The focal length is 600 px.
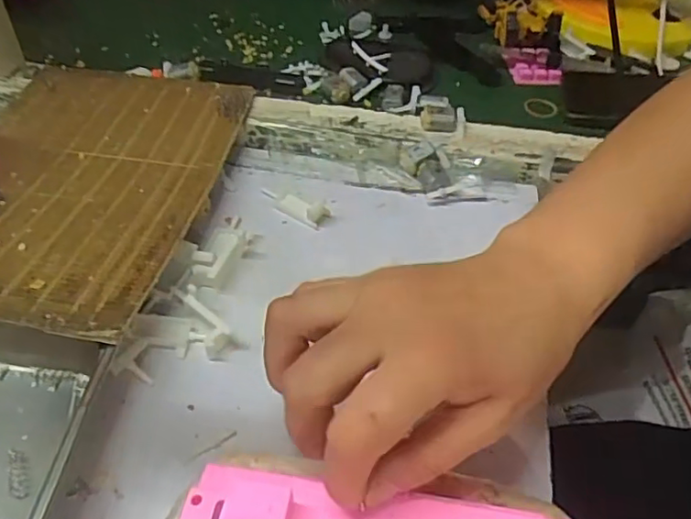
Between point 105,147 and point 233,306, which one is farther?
point 105,147

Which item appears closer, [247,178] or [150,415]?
[150,415]

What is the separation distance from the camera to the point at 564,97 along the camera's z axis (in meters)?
0.553

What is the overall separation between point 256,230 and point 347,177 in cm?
9.5

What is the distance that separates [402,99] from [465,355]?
38.1 cm

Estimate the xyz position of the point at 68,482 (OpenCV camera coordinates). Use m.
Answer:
(-0.137, 0.111, 0.297)

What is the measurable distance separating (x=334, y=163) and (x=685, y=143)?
0.870ft

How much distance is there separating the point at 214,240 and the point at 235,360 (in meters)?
0.099

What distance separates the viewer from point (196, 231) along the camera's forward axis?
1.408 feet

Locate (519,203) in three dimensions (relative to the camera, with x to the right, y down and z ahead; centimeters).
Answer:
(13.4, -4.3, 46.2)

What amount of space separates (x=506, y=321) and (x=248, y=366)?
0.590ft

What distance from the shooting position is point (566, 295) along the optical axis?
243mm

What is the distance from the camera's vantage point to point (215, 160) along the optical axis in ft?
1.462

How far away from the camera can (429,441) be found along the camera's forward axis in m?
0.226

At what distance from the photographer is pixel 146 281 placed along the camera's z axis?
34.0cm

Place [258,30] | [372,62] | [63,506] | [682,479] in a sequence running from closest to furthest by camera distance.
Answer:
1. [63,506]
2. [682,479]
3. [372,62]
4. [258,30]

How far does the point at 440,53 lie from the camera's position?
1.999 feet

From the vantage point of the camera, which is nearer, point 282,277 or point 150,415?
point 150,415

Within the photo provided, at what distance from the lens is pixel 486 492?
258mm

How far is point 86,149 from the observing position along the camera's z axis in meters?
0.452

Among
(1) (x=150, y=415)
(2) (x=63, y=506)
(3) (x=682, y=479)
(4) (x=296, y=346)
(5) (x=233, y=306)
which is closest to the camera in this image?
(4) (x=296, y=346)

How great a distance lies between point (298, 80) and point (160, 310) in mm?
283

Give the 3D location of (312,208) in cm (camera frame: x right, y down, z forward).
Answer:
(-2.5, -3.7, 44.2)
